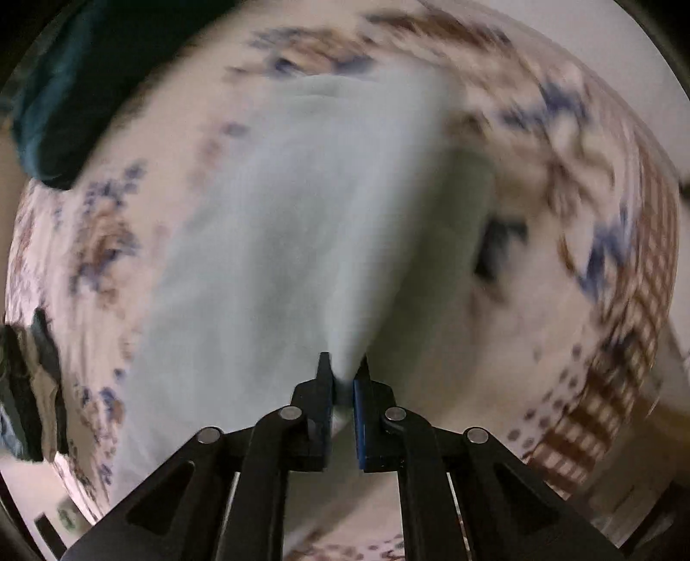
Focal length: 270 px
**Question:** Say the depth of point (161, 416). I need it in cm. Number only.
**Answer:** 18.2

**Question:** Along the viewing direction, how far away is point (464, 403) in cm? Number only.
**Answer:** 15.6

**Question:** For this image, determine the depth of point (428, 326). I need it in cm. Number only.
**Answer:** 15.5

